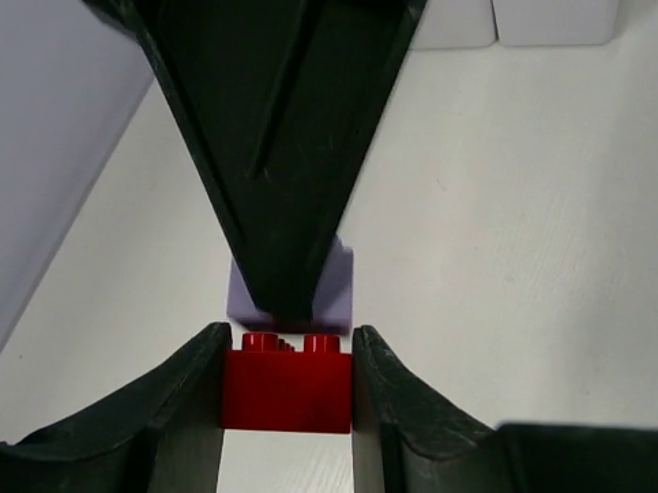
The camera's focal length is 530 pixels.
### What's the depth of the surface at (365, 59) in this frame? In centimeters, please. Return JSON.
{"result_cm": 11.9}

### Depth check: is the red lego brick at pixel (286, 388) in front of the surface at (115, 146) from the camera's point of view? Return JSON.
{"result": true}

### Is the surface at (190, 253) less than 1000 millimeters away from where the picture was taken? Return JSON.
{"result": true}

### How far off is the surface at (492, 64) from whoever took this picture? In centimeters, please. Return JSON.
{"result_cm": 48.9}

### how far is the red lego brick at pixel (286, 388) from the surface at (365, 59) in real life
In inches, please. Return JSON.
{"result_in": 3.0}

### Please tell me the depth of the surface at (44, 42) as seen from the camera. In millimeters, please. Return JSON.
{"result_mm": 572}

